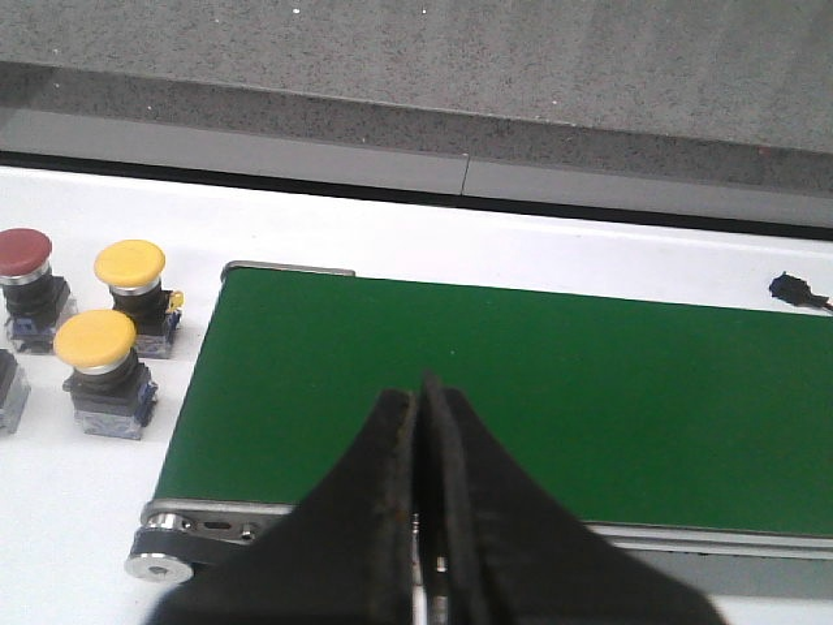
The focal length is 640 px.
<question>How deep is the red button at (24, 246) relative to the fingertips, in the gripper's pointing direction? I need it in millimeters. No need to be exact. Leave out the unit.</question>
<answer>261</answer>
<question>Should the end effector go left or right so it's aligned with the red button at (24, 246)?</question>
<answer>left</answer>
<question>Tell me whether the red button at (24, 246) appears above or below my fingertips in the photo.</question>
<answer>above</answer>
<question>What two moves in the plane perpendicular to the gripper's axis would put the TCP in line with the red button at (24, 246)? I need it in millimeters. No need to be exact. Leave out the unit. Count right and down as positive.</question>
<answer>-221, 37</answer>
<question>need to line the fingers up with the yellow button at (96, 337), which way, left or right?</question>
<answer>left</answer>
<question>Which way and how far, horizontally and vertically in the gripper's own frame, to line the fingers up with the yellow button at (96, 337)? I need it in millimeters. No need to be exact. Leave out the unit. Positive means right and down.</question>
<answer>-161, 69</answer>
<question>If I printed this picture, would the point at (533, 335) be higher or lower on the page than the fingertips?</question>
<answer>higher</answer>
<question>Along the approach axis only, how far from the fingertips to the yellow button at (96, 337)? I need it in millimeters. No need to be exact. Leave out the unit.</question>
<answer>206</answer>
